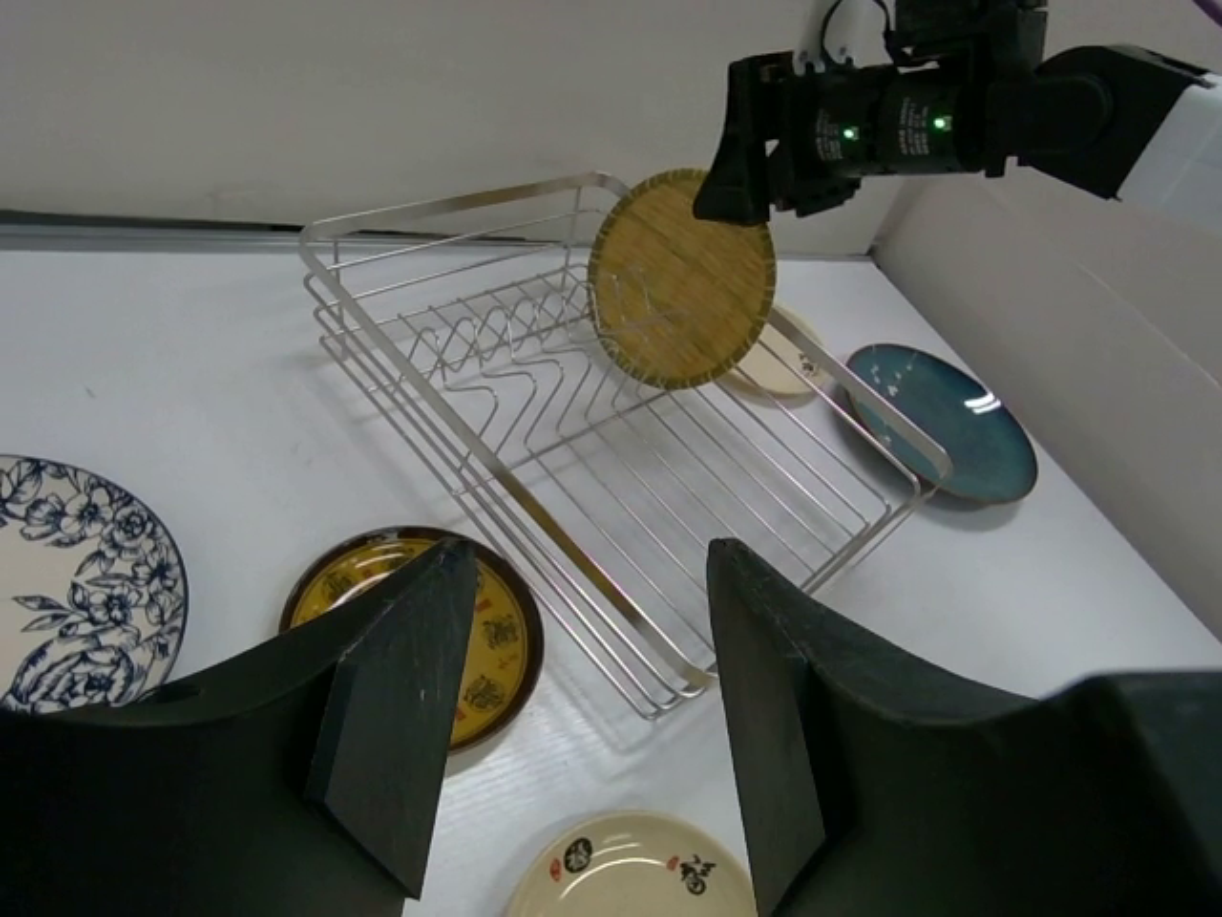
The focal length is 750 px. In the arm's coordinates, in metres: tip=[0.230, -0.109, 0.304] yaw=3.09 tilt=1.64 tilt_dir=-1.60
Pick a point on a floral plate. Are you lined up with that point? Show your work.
Floral plate: at (90, 564)
Where the gripper would land if it went straight down: (420, 909)
Error right in the image ≈ -0.207 m
Error up in the image ≈ 0.148 m
Image right, in the arm's axes = (cos(yaw), sin(yaw)) = (cos(3.09), sin(3.09)) = (-0.999, 0.052)
Image up, in the arm's axes = (-sin(yaw), cos(yaw)) = (-0.052, -0.999)
Move = error right × image right + error up × image up = -0.207 × (-0.999, 0.052) + 0.148 × (-0.052, -0.999) = (0.199, -0.159) m
New position = tip + move = (0.230, -0.109) + (0.199, -0.159) = (0.429, -0.268) m
Length of the move = √(0.199² + (-0.159)²) = 0.255 m
Lined up (within 0.02 m)? 0.255 ≥ 0.02, so no
